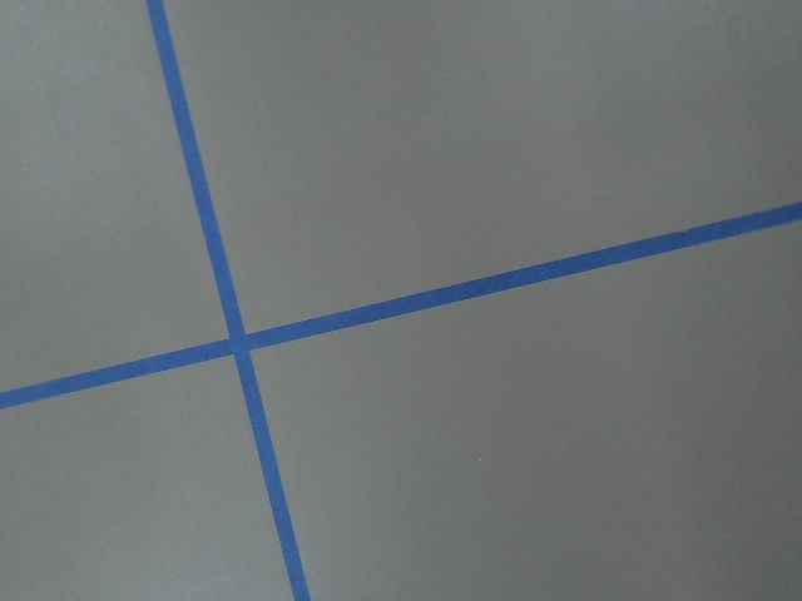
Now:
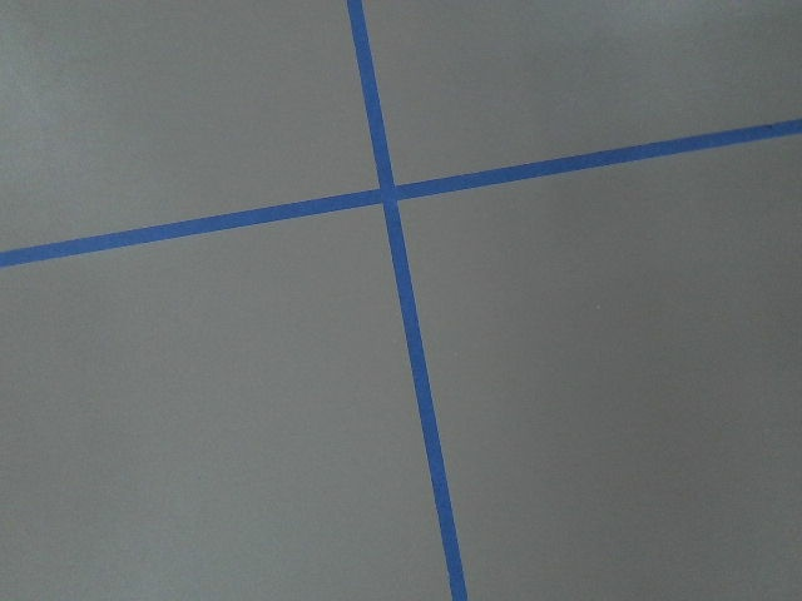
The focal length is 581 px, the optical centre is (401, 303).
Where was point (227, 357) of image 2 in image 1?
[93, 520]
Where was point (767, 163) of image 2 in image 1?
[683, 276]
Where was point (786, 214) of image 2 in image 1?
[708, 337]
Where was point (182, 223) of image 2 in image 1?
[34, 384]
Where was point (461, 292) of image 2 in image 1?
[330, 444]
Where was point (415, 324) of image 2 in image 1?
[282, 481]
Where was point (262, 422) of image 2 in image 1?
[134, 585]
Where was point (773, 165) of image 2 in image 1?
[691, 279]
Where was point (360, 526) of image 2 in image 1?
out of view
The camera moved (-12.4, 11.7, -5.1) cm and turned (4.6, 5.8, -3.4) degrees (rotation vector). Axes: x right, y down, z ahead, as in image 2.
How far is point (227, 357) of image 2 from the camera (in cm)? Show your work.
Same point in image 1: (93, 520)
Lens distortion: small
Corrected for the turn = (93, 520) rotated by (-4.6, -5.8, 3.4) degrees = (-15, 569)
Shift in x = -15 - 227 = -242 px
Pixels from centre = -15 - 401 = -416 px
Depth = (focal length * move right - pixels from centre * move ahead) / shift = (581 * (-12.4) - (-416) * (-5.1)) / (-242) = (-7204.4 - 2121.6) / (-242) = -9326 / (-242) = 38.5 cm
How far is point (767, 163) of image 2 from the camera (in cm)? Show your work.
Same point in image 1: (683, 276)
Lens distortion: small
Corrected for the turn = (683, 276) rotated by (-4.6, -5.8, 3.4) degrees = (613, 337)
Shift in y = 337 - 163 = 174 px
Pixels from centre = 337 - 303 = 34 px
Depth = (focal length * move down - pixels from centre * move ahead) / shift = (581 * 11.7 - 34 * (-5.1)) / 174 = (6797.7 - (-173.4)) / 174 = 6971.1 / 174 = 40.1 cm
